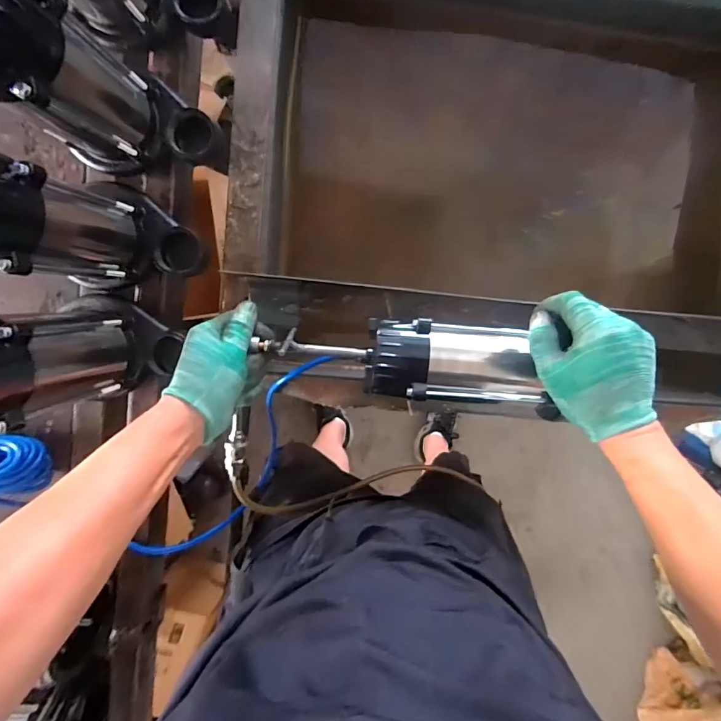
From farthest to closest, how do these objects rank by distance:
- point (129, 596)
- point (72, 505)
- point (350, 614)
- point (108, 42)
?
1. point (129, 596)
2. point (108, 42)
3. point (72, 505)
4. point (350, 614)

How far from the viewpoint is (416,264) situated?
61.3 centimetres

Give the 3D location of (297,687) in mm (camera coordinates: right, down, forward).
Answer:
(-34, 190, 275)

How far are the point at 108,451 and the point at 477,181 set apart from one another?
1.822 feet

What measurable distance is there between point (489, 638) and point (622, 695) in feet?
4.514

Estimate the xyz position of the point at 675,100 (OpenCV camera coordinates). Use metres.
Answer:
(0.519, -0.429, 0.610)

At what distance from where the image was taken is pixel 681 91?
614 mm

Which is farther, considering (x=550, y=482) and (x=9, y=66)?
(x=550, y=482)

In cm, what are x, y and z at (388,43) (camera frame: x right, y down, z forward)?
(4.0, -41.4, 52.0)

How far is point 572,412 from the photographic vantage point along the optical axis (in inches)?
13.89

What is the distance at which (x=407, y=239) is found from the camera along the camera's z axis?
2.009 feet

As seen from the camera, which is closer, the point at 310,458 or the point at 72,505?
the point at 72,505

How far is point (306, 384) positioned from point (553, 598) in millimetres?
1263

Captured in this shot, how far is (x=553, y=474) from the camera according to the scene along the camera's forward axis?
1344mm

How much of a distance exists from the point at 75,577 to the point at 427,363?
32.6 cm

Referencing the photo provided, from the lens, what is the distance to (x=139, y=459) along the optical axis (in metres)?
0.389

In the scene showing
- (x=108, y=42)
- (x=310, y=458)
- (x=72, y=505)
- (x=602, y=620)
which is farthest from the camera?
(x=602, y=620)

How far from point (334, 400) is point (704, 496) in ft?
1.303

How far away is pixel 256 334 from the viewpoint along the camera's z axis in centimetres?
46.2

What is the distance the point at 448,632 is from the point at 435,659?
0.027 meters

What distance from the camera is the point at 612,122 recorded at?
24.04 inches

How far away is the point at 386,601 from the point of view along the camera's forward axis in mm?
319

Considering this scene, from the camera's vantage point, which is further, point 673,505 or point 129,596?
point 129,596
